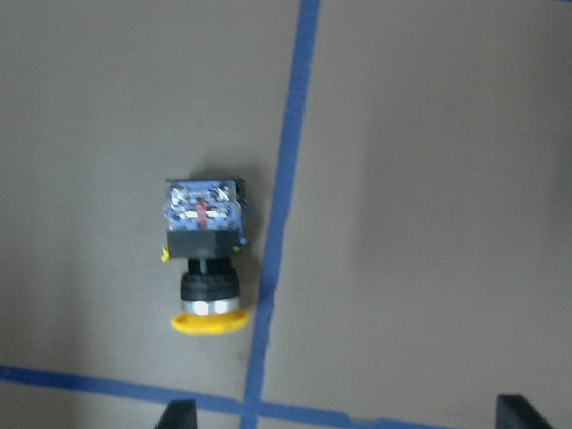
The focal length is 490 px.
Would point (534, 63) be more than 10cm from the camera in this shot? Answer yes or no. Yes.
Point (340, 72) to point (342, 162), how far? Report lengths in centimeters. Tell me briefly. approx 4.4cm
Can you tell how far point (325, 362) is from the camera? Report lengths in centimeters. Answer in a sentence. I'd say 26.4cm.
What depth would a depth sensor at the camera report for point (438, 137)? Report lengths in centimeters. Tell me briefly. Close to 24.5cm.
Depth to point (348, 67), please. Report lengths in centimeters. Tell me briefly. 24.5cm from the camera.
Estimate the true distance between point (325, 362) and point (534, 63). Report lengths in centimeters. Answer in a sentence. I'd say 18.6cm.
